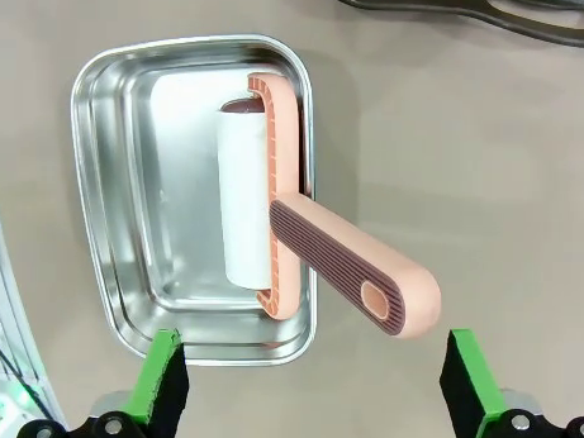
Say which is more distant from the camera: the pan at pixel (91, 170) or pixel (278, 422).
pixel (278, 422)

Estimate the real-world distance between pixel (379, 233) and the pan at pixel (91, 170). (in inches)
7.1 inches

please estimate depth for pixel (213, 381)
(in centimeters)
34.1 centimeters

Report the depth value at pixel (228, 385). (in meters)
0.341 meters

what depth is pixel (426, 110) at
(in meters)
0.267 meters

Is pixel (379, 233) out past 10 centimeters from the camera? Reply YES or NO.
YES

